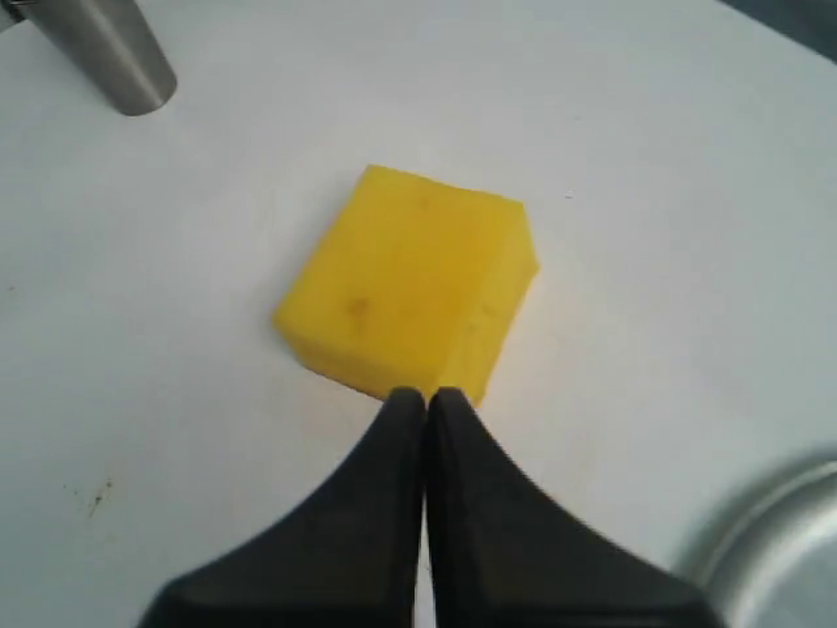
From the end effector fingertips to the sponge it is 0.218m.
